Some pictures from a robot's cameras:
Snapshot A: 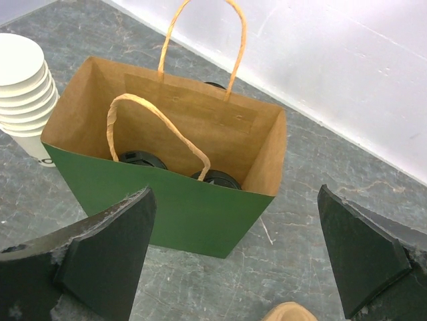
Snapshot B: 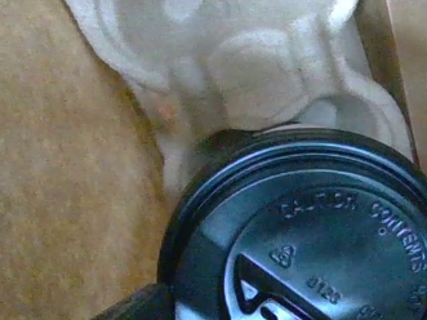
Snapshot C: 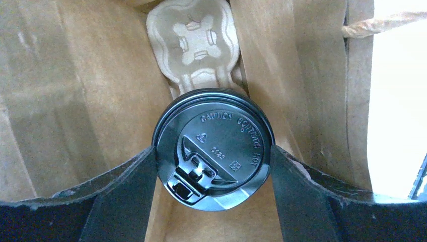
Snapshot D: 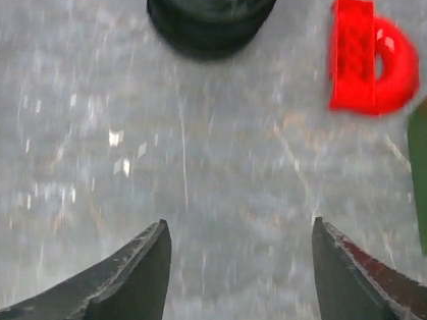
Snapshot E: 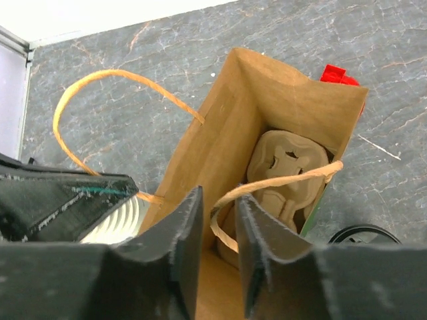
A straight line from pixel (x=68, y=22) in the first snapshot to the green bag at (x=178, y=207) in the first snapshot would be 0.652 m long.
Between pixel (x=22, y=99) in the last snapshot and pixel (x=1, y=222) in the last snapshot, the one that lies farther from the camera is pixel (x=22, y=99) in the last snapshot.
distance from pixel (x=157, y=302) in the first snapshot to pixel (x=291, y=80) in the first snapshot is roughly 0.542 m
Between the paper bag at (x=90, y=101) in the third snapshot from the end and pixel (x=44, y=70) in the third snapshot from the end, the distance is 0.029 m.
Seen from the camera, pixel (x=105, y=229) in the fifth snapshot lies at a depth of 0.352 m.
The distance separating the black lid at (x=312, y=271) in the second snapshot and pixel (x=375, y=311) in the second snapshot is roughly 0.020 m.
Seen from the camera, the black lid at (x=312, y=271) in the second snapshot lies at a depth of 0.141 m.
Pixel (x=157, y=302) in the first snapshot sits 0.440 m from the camera.
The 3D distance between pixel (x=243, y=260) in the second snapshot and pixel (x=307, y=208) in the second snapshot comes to 0.022 m.
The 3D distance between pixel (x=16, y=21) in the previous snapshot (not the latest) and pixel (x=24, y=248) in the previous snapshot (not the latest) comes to 0.187 m.
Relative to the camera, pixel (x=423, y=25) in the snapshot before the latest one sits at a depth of 0.377 m.
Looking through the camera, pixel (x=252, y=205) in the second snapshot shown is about 0.144 m away.
